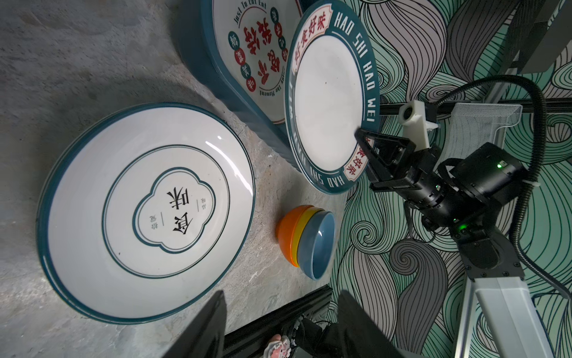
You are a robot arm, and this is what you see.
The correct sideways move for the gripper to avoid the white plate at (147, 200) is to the right.
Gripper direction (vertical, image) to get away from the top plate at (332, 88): down.
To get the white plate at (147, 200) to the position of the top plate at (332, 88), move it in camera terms 19.1 cm right, 12.7 cm up and 6.2 cm forward.
